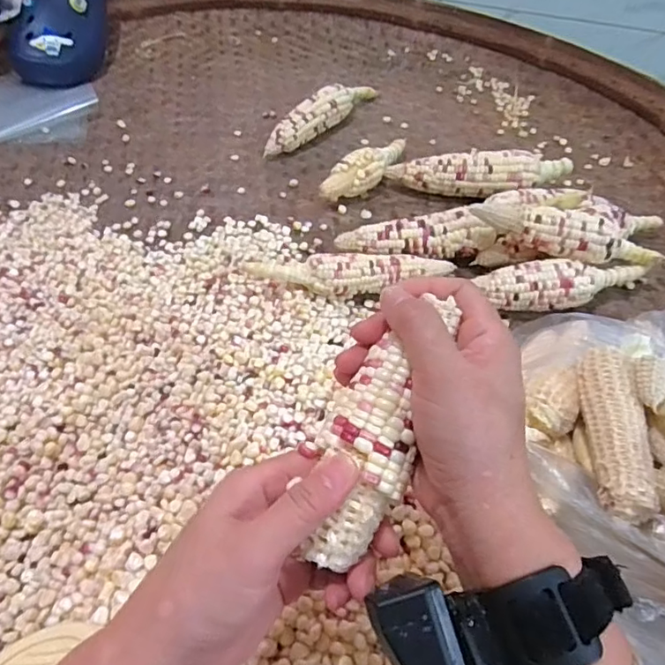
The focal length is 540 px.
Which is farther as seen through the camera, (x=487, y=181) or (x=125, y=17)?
(x=125, y=17)

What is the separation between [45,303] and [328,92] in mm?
488

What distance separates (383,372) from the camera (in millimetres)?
269

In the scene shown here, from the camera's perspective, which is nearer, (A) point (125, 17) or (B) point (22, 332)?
(B) point (22, 332)

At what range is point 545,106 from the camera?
0.855 m

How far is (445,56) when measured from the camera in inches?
37.92

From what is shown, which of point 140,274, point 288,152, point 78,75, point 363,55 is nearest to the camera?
point 140,274

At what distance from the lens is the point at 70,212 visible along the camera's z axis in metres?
0.662

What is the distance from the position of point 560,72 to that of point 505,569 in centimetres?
87.8

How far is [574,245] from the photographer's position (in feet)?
1.785

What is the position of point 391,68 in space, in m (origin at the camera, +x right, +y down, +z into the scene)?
(0.104, -0.469, 0.966)

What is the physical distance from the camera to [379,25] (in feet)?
3.350

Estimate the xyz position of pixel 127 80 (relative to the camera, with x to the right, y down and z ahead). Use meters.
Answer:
(-0.346, -0.425, 0.919)

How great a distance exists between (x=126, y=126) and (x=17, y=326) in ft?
1.427

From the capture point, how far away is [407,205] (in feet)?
2.250

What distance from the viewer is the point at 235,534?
0.231 meters

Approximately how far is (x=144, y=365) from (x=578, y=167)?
629 millimetres

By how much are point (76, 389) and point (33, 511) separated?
10.6 centimetres

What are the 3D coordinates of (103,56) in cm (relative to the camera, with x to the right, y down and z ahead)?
(-39.6, -47.9, 94.2)

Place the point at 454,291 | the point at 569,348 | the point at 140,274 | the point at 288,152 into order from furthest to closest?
1. the point at 288,152
2. the point at 140,274
3. the point at 569,348
4. the point at 454,291

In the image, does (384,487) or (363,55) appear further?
(363,55)

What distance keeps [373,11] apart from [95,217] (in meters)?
0.680

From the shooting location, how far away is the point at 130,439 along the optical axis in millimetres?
441
